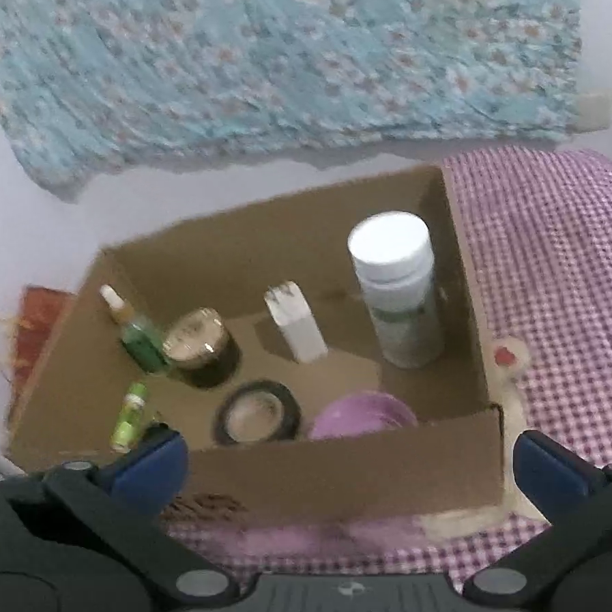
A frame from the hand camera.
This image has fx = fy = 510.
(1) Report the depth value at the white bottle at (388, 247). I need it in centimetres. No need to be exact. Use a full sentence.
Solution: The camera is separated from the white bottle at (388, 247) by 30 centimetres.
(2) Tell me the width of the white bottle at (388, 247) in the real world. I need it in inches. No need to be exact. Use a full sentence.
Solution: The white bottle at (388, 247) is roughly 2 inches across.
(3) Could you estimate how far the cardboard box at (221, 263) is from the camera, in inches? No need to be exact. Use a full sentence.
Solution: The cardboard box at (221, 263) has a depth from the camera of 16 inches.
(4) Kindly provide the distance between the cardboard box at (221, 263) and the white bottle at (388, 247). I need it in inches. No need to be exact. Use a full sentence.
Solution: The white bottle at (388, 247) lies at a distance from the cardboard box at (221, 263) of about 7 inches.
